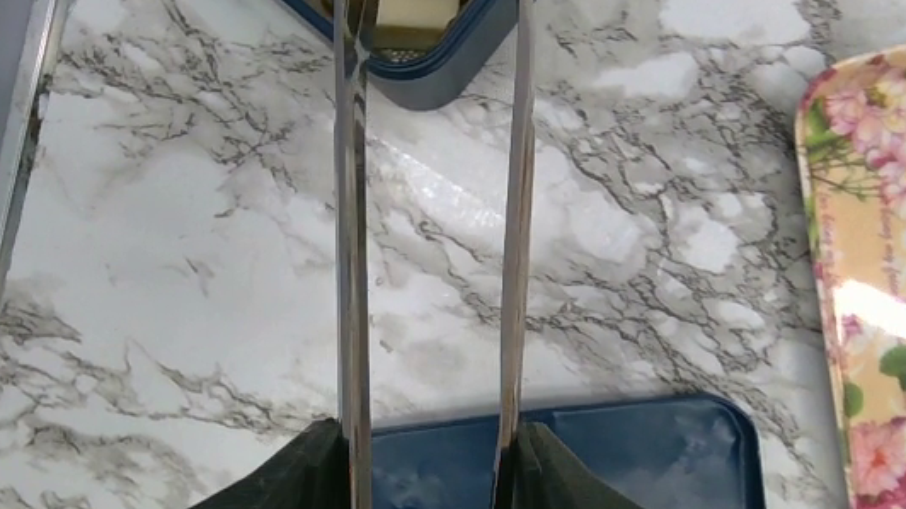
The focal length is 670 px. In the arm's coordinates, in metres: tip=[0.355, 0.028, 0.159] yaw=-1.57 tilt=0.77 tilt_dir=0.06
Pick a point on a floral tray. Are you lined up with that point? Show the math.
Floral tray: at (894, 126)
Going straight down, the gripper lands at: (465, 360)
Error right in the image: about 0.173 m
Error up in the image: about 0.096 m
Image right, in the arm's axes = (cos(yaw), sin(yaw)) = (cos(-1.57), sin(-1.57)) = (0.001, -1.000)
Image up, in the arm's axes = (-sin(yaw), cos(yaw)) = (1.000, 0.001)
Move = error right * image right + error up * image up = 0.173 * (0.001, -1.000) + 0.096 * (1.000, 0.001) = (0.096, -0.173) m
New position = tip + move = (0.355, 0.028) + (0.096, -0.173) = (0.451, -0.145) m
Length of the move = sqrt(0.096^2 + (-0.173)^2) = 0.198 m
Lined up (within 0.02 m)? 0.198 >= 0.02, so no
